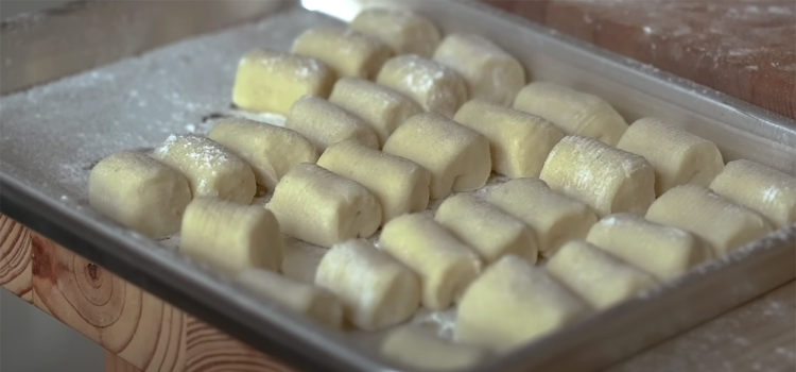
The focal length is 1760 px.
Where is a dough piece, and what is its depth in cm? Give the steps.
Location: (515, 306)
Edge pixels: (456, 317), (582, 300)
Apparent size = √((582 − 456)² + (317 − 300)²) = 127 px
Physical size ≈ 3.5 cm
Distance = focal length × physical size ÷ apparent size = 1760 × 3.5 ÷ 127 = 48.5 cm
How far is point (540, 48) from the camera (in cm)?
66.4
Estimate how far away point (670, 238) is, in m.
0.517
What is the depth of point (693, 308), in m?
0.496
